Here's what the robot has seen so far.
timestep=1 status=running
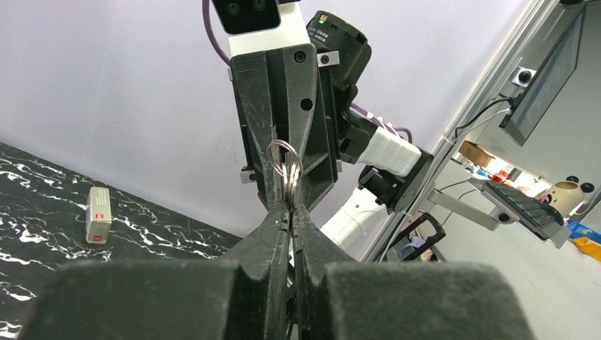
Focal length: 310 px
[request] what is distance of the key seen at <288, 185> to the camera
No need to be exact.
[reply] approx. 6 in
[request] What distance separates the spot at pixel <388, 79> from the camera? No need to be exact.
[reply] approx. 28 in
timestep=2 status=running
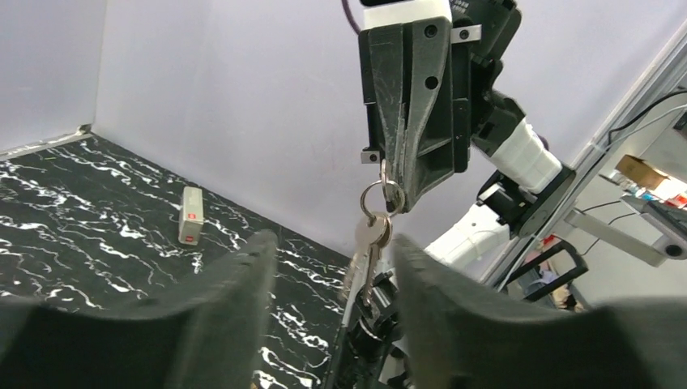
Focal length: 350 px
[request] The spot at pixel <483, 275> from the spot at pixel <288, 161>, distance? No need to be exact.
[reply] approx. 21 in
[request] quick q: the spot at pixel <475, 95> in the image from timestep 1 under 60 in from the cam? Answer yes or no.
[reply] yes
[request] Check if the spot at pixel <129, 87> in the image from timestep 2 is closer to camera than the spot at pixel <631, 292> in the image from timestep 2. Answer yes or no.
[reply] yes
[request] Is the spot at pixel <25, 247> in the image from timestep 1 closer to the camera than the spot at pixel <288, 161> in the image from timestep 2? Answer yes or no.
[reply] yes
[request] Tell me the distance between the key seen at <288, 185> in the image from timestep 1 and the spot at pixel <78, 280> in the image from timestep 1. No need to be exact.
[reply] approx. 5 in
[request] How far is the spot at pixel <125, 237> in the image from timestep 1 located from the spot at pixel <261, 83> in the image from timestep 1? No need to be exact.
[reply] approx. 23 in
